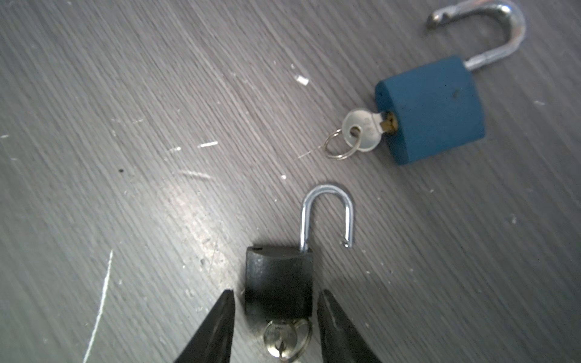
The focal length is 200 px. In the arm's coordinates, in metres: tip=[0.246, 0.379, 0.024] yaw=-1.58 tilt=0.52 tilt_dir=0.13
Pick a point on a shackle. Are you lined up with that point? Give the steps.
Shackle: pixel (306, 220)
Going straight down, the gripper lands at: (275, 298)
Gap right in the picture ~ 0.016 m
Gap up in the picture ~ 0.033 m
Picture right, in the arm's axes = (cos(yaw), sin(yaw)) = (cos(-1.58), sin(-1.58)) = (-0.009, -1.000)
Picture up, in the arm's axes = (-sin(yaw), cos(yaw)) = (1.000, -0.009)
Move = gap right * picture right + gap up * picture up = 0.016 * (-0.009, -1.000) + 0.033 * (1.000, -0.009) = (0.033, -0.016) m
Goal = tip + move = (0.246, 0.379) + (0.033, -0.016) = (0.279, 0.363) m
Distance to move = sqrt(0.033**2 + (-0.016)**2) = 0.037 m
Lined up (within 0.02 m)? 0.037 >= 0.02, so no
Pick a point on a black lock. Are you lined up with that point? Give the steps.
Black lock: pixel (278, 280)
Going straight down, the gripper lands at: (275, 298)
Gap right in the picture ~ 0.002 m
Gap up in the picture ~ 0.008 m
Picture right, in the arm's axes = (cos(yaw), sin(yaw)) = (cos(-1.58), sin(-1.58)) = (-0.009, -1.000)
Picture up, in the arm's axes = (-sin(yaw), cos(yaw)) = (1.000, -0.009)
Move = gap right * picture right + gap up * picture up = 0.002 * (-0.009, -1.000) + 0.008 * (1.000, -0.009) = (0.008, -0.002) m
Goal = tip + move = (0.246, 0.379) + (0.008, -0.002) = (0.254, 0.377) m
Distance to move = sqrt(0.008**2 + (-0.002)**2) = 0.008 m
Lined up (within 0.02 m)? 0.008 < 0.02, so yes
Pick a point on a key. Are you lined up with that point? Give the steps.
Key: pixel (284, 341)
Going straight down, the gripper lands at: (275, 298)
Gap right in the picture ~ 0.004 m
Gap up in the picture ~ -0.022 m
Picture right, in the arm's axes = (cos(yaw), sin(yaw)) = (cos(-1.58), sin(-1.58)) = (-0.009, -1.000)
Picture up, in the arm's axes = (-sin(yaw), cos(yaw)) = (1.000, -0.009)
Move = gap right * picture right + gap up * picture up = 0.004 * (-0.009, -1.000) + (-0.022) * (1.000, -0.009) = (-0.022, -0.004) m
Goal = tip + move = (0.246, 0.379) + (-0.022, -0.004) = (0.224, 0.375) m
Distance to move = sqrt((-0.022)**2 + (-0.004)**2) = 0.022 m
Lined up (within 0.02 m)? 0.022 >= 0.02, so no
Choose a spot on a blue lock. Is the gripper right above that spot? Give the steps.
Blue lock: pixel (430, 114)
Going straight down, the gripper lands at: (275, 298)
Gap right in the picture ~ 0.068 m
Gap up in the picture ~ 0.078 m
Picture right, in the arm's axes = (cos(yaw), sin(yaw)) = (cos(-1.58), sin(-1.58)) = (-0.009, -1.000)
Picture up, in the arm's axes = (-sin(yaw), cos(yaw)) = (1.000, -0.009)
Move = gap right * picture right + gap up * picture up = 0.068 * (-0.009, -1.000) + 0.078 * (1.000, -0.009) = (0.077, -0.069) m
Goal = tip + move = (0.246, 0.379) + (0.077, -0.069) = (0.323, 0.310) m
Distance to move = sqrt(0.077**2 + (-0.069)**2) = 0.103 m
Lined up (within 0.02 m)? 0.103 >= 0.02, so no
